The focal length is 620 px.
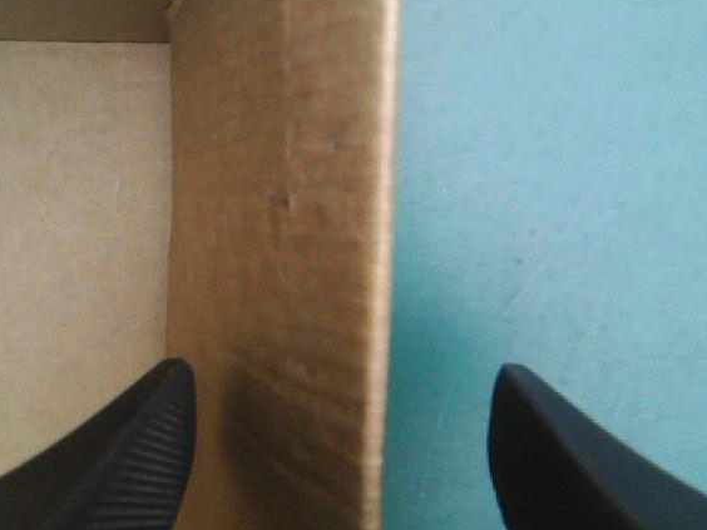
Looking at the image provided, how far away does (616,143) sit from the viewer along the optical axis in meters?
0.186

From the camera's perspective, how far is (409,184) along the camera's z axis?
18.5 cm

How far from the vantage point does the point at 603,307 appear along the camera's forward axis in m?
0.188

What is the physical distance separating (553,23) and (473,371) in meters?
0.106

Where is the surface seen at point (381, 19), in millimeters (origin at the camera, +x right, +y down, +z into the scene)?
(4, -33, 82)

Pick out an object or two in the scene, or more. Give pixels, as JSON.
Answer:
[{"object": "cover", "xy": [281, 247]}]

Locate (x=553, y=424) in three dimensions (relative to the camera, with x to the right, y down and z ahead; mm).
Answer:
(30, 24, 97)

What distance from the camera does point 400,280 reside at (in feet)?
0.613

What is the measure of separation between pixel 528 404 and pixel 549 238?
0.094 metres

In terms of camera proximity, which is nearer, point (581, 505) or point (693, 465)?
point (581, 505)

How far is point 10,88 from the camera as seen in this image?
0.587ft

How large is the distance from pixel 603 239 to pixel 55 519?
0.164 meters

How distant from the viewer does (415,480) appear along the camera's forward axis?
190mm

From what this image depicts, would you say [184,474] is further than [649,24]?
No

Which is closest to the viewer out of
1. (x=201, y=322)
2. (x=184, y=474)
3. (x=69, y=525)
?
(x=69, y=525)

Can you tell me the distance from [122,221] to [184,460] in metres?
0.090

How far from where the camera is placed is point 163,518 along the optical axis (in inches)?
4.14

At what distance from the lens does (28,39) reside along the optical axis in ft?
0.584
